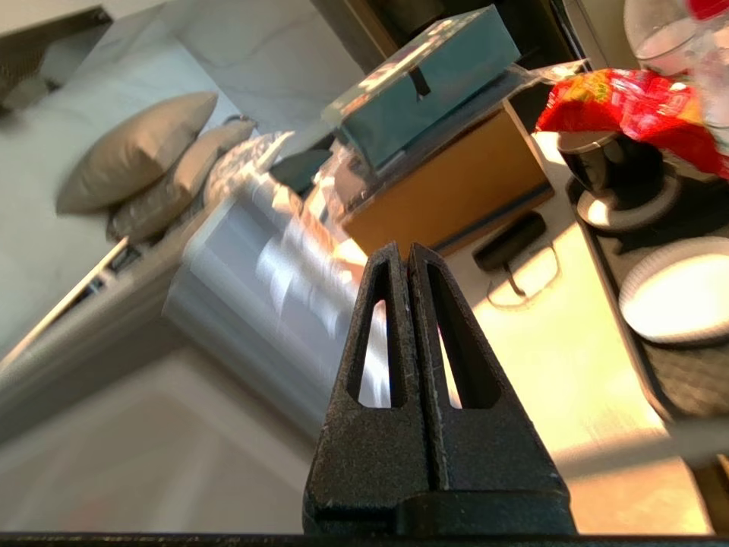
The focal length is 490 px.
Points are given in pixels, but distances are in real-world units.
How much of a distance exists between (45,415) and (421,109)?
57.9 cm

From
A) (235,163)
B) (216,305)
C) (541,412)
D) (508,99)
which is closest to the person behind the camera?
(216,305)

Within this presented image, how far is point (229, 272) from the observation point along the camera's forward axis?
20.8cm

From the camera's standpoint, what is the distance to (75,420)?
253 mm

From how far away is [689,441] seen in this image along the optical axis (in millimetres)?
348

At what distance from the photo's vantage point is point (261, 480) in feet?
0.842

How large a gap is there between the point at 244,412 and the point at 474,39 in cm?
59.6

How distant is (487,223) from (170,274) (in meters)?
0.560

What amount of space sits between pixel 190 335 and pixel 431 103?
56.8 cm

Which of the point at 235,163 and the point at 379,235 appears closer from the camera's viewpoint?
the point at 379,235

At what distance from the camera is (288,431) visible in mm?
232

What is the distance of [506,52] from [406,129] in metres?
0.163

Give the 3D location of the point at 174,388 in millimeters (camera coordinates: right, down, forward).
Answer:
(-87, 53, 226)

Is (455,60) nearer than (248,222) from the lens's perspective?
No

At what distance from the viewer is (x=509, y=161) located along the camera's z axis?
2.173ft

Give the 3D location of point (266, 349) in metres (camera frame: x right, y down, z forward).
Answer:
(-0.043, 0.033, 0.215)

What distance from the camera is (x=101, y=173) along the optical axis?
1.268 m

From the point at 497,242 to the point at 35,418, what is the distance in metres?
0.526

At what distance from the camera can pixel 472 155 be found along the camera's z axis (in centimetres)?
66.1

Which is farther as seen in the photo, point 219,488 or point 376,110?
point 376,110

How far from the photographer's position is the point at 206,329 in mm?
204

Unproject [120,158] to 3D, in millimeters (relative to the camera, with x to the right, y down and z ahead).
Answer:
(-626, -295, 1262)

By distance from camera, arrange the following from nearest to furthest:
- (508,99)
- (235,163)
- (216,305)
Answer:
1. (216,305)
2. (508,99)
3. (235,163)
